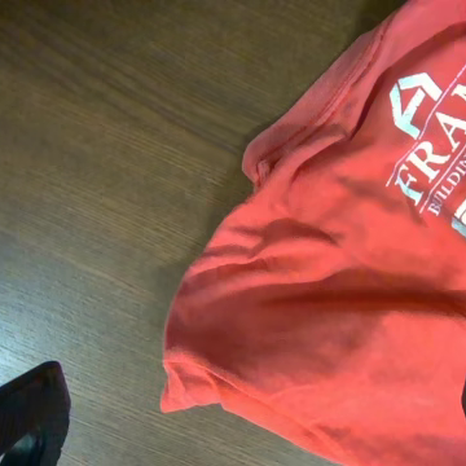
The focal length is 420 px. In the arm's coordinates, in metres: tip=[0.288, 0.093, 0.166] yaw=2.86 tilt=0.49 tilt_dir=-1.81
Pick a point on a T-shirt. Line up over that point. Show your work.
T-shirt: at (453, 232)
Going straight down, the gripper lands at: (273, 296)
Offset right in the picture: about 0.110 m
Offset up in the picture: about 0.041 m
Picture right, in the arm's axes = (cos(yaw), sin(yaw)) = (cos(2.86), sin(2.86)) = (-0.961, 0.278)
Picture up, in the arm's axes = (-sin(yaw), cos(yaw)) = (-0.278, -0.961)
Move = offset right * picture right + offset up * picture up = 0.110 * (-0.961, 0.278) + 0.041 * (-0.278, -0.961) = (-0.117, -0.009) m
Goal = tip + move = (0.288, 0.093) + (-0.117, -0.009) = (0.171, 0.084) m
Distance to move = sqrt((-0.117)^2 + (-0.009)^2) = 0.117 m
Lined up to begin with (within 0.02 m)? 0.117 >= 0.02, so no
